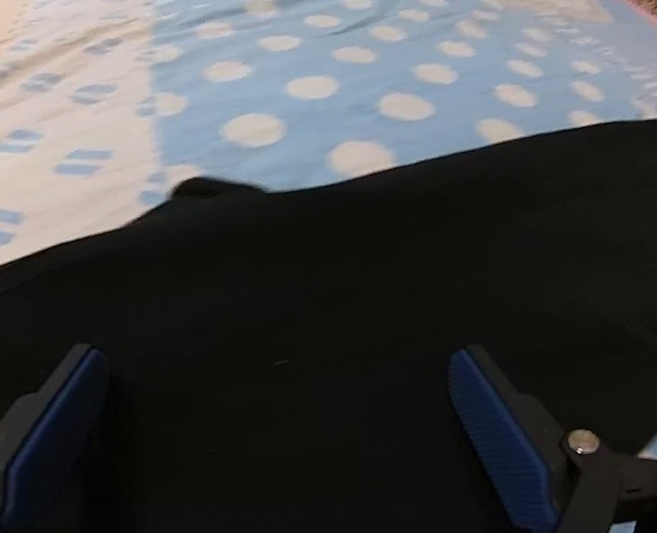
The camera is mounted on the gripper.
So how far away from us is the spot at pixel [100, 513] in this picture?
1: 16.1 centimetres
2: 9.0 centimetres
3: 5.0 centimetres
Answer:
2
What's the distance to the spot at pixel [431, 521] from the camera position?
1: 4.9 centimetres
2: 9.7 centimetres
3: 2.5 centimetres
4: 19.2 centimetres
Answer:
2
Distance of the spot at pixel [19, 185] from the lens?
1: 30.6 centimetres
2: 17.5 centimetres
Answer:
2
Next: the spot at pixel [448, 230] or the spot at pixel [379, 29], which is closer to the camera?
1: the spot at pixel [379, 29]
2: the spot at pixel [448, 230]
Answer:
2
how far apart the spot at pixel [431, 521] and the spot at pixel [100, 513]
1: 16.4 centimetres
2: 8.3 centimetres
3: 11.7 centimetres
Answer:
2
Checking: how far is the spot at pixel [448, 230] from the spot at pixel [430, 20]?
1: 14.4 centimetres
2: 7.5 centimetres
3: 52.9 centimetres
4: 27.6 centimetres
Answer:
4
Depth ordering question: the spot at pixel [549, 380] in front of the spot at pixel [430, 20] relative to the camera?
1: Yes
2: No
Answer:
1
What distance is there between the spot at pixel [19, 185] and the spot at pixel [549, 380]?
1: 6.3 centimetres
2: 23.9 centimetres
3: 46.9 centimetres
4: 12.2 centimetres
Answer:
2
